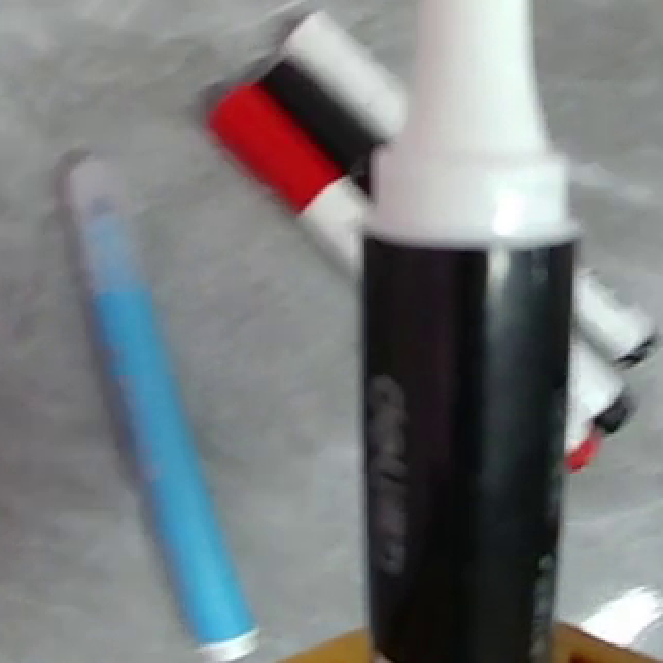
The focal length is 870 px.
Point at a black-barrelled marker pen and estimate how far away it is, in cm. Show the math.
Location: (472, 237)
Edges: (366, 327), (571, 334)
Size in the image = √((571 − 366)² + (334 − 327)²) = 205 px
Real size ≈ 1.3 cm
Distance = focal length × real size / size in the image = 870 × 1.3 / 205 = 5.5 cm
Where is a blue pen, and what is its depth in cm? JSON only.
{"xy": [221, 624], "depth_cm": 19.1}
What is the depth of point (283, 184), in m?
0.23
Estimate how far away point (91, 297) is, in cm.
21.4
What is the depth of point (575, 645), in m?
0.08
